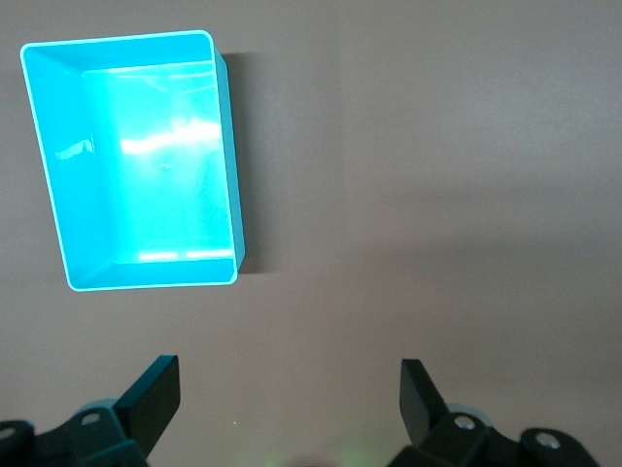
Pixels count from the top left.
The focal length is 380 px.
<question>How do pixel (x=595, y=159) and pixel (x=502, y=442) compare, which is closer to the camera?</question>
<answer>Pixel (x=502, y=442)</answer>
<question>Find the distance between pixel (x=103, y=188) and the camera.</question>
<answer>0.592m</answer>
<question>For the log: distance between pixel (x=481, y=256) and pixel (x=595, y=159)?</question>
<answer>0.219m</answer>
